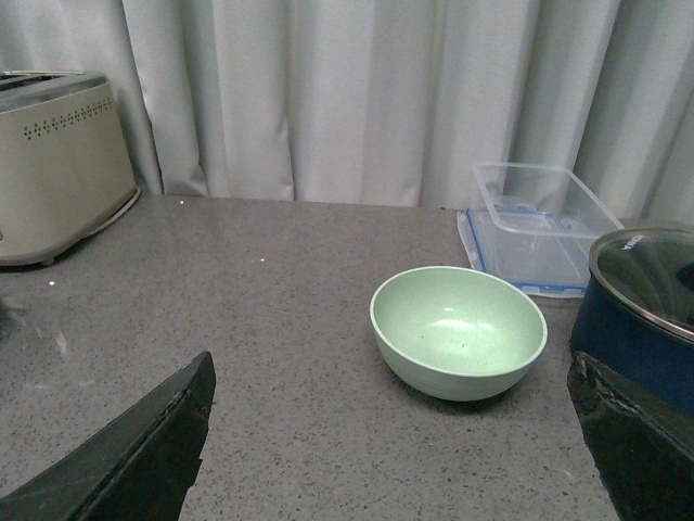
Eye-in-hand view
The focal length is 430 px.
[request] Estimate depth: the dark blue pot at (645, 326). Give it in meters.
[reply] ~0.290 m
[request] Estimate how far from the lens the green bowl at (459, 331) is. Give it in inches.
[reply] ~15.5 in
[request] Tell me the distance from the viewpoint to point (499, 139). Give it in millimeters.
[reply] ~598 mm
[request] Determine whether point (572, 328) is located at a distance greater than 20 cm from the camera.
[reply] yes
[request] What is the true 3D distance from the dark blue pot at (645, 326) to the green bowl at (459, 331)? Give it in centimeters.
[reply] ~14.5 cm
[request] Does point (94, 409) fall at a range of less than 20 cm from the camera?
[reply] no
